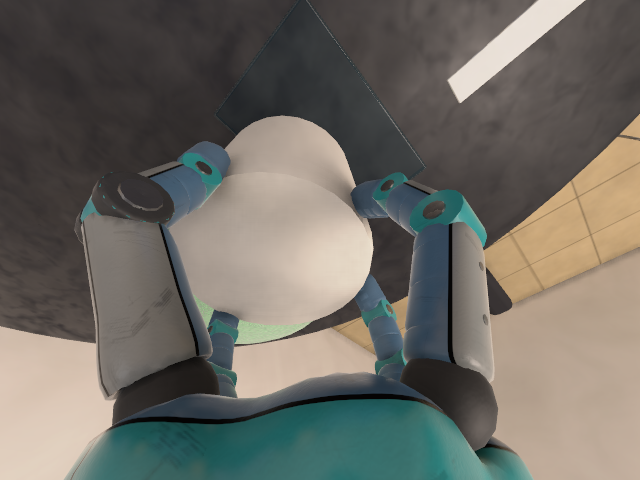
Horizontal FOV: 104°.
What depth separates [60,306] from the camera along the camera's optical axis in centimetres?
41.9

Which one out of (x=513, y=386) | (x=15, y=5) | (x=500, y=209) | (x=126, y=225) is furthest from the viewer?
(x=513, y=386)

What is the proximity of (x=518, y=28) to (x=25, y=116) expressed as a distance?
0.431 meters

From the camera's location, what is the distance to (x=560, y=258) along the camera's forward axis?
4.542 ft

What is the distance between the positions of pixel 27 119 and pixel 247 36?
0.790ft

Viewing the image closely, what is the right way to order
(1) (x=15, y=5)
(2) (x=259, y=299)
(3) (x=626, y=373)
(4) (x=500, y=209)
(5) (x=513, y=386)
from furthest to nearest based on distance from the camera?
1. (5) (x=513, y=386)
2. (3) (x=626, y=373)
3. (4) (x=500, y=209)
4. (1) (x=15, y=5)
5. (2) (x=259, y=299)

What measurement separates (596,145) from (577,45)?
0.118 meters

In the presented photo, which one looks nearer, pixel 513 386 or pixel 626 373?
pixel 626 373

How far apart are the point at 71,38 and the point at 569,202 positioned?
168.7cm

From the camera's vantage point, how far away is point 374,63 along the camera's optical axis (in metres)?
0.231

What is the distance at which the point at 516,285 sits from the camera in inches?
59.32

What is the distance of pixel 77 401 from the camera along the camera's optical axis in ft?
2.154

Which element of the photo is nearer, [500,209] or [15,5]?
[15,5]

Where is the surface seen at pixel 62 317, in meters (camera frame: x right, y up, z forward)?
(-0.450, -0.135, 0.436)

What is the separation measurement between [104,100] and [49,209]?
175 millimetres

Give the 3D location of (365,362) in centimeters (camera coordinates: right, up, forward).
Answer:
(32.5, -87.5, 178.3)

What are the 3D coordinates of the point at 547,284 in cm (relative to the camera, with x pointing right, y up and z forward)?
(137.5, -26.9, 150.8)

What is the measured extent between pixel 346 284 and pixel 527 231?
1.546 meters

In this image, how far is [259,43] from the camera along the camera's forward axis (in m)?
0.220

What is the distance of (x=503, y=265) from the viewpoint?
1406 millimetres

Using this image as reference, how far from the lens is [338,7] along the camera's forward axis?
208mm

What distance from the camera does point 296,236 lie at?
0.350ft

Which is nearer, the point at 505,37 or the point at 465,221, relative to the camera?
the point at 465,221
